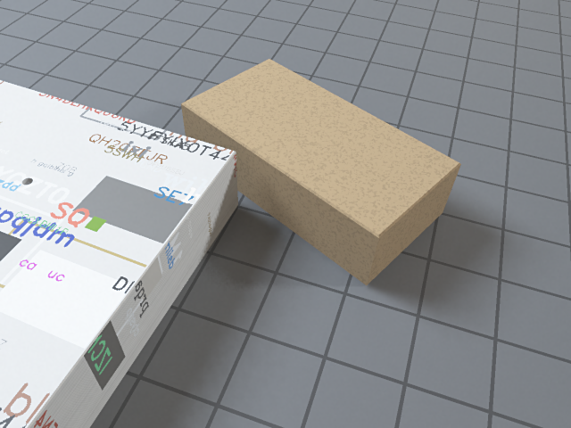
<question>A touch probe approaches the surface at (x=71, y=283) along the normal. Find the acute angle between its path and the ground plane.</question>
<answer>~90 degrees</answer>
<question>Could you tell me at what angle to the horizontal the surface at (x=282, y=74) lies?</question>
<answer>~0 degrees</answer>
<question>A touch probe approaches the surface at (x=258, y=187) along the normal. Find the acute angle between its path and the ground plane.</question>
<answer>~0 degrees</answer>
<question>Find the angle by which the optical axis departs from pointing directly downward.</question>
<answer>~43 degrees</answer>
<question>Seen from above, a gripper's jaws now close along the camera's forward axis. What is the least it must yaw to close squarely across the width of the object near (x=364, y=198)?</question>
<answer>~44 degrees</answer>
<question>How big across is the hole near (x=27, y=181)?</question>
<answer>~0.4cm</answer>
